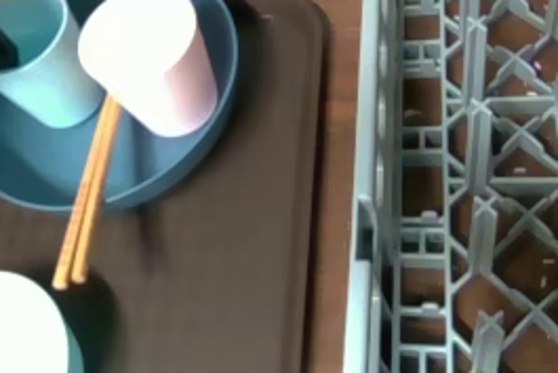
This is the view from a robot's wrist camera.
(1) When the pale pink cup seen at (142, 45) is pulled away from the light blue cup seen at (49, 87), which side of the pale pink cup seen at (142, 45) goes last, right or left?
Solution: left
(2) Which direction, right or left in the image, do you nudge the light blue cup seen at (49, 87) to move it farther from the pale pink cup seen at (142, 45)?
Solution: left
